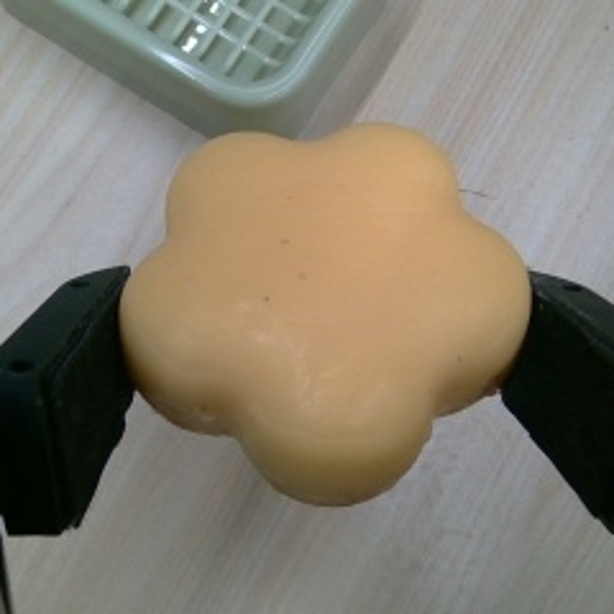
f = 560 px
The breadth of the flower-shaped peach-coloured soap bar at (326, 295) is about 5.8 cm.
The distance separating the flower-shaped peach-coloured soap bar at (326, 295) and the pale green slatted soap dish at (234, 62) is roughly 11.7 cm.
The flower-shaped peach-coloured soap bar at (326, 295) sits 7.9 cm from the camera.
